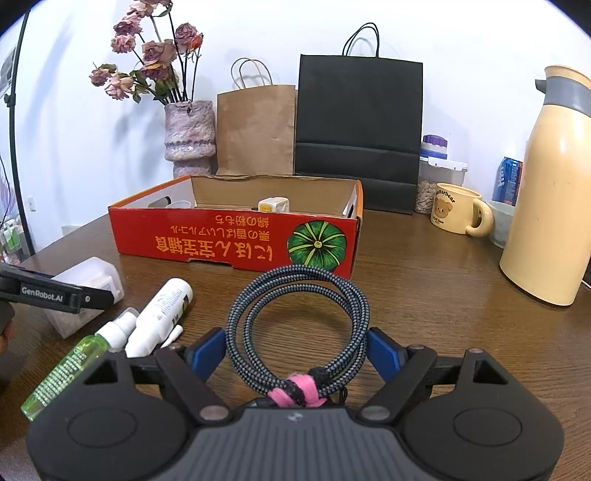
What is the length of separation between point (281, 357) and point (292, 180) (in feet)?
1.141

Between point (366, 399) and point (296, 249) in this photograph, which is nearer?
point (366, 399)

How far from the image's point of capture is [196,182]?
502 mm

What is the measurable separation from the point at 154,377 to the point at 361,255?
11.95 inches

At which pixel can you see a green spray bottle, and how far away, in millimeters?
(70, 366), 124 millimeters

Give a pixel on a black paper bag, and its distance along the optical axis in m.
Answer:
[358,137], 0.488 m

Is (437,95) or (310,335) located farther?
(437,95)

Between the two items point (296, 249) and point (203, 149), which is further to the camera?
point (203, 149)

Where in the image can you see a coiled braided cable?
(299, 326)

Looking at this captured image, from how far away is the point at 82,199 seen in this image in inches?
34.27

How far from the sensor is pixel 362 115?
467 mm

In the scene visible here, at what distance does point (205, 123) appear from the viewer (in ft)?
1.855

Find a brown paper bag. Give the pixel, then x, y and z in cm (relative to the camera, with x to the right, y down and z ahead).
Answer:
(256,130), at (-9.2, -31.3, 56.8)

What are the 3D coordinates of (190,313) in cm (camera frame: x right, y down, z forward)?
(-9.6, 4.2, 23.3)

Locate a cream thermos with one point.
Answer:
(554, 196)

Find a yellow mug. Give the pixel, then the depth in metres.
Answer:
[456,213], 0.427 metres

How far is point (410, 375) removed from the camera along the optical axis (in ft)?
0.240

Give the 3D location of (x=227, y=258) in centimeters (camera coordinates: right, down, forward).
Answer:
(-7.7, -1.0, 30.0)

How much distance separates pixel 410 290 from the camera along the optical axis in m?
0.275

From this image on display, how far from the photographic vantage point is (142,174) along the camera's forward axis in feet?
2.491

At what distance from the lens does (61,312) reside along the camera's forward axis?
0.547 feet

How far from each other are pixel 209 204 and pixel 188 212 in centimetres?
25.4

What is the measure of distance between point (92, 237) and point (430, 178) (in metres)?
0.668
